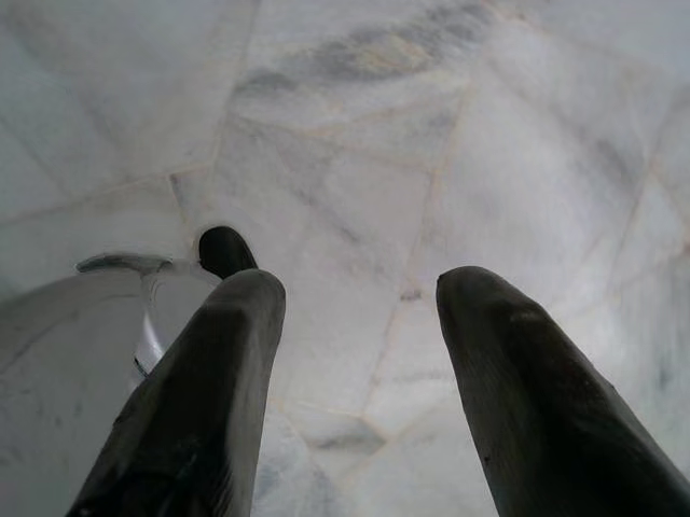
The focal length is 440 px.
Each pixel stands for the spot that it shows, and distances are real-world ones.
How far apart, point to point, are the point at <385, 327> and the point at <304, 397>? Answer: The point at <304, 397> lies at a distance from the point at <385, 327> of about 6.3 inches.
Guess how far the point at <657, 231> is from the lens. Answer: The distance from the camera to the point at <657, 231> comes out to 26.3 inches.
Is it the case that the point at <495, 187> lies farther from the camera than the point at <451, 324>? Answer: yes
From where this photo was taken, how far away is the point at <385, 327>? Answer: In camera coordinates, the point at <385, 327> has a depth of 25.4 inches.
